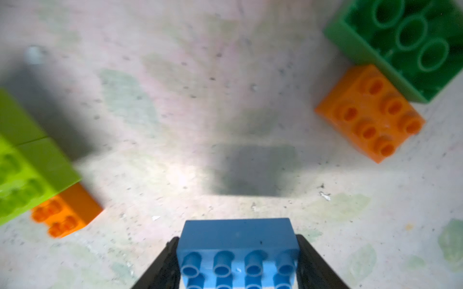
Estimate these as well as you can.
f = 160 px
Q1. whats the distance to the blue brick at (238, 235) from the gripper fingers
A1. 14 mm.

